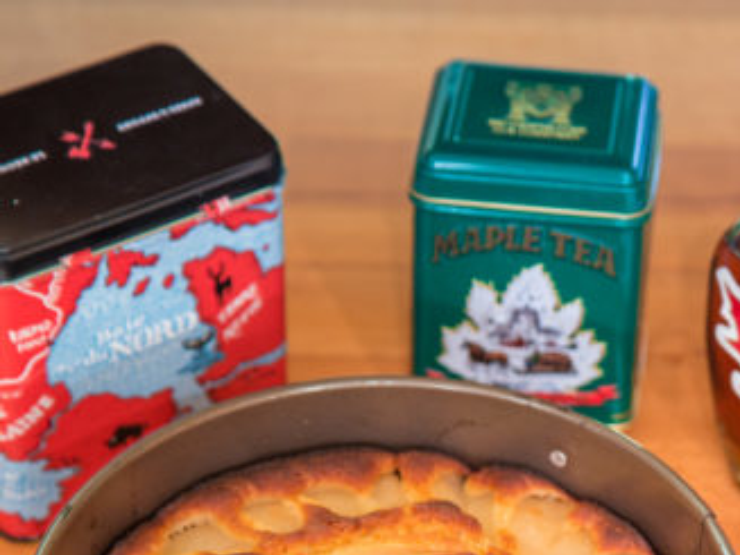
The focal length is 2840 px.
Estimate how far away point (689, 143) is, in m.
1.179
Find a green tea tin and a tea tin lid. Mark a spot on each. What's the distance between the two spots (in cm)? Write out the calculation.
Green tea tin: pixel (532, 229), depth: about 97.0 cm
Tea tin lid: pixel (539, 141), depth: about 96.3 cm
Difference in the image plane: about 2.9 cm
Depth difference = 97.0 - 96.3 = 0.7 cm
Distance = sqrt(difference in the image plane^2 + depth difference^2) = sqrt(2.9^2 + 0.7^2) = 3.0 cm
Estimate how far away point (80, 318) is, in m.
0.927
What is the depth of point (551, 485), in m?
0.955
